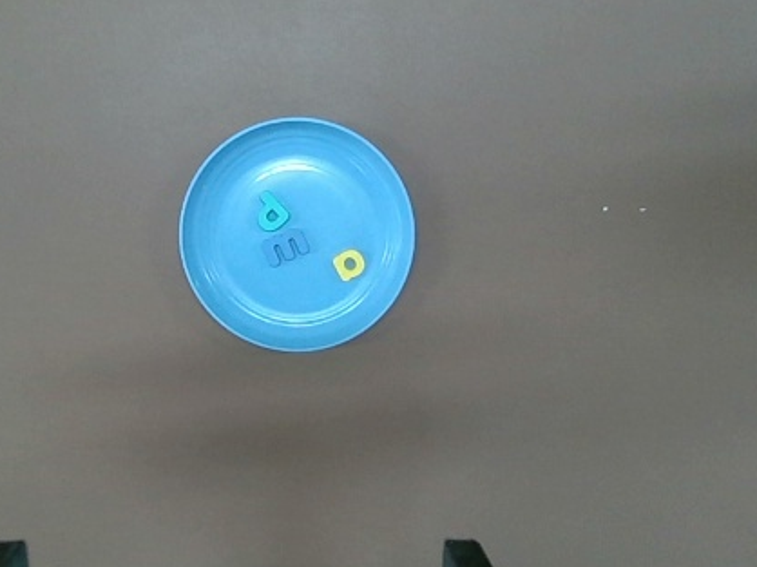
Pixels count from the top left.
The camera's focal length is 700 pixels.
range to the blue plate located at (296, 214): 23.8 inches.
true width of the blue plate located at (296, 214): 7.7 inches.
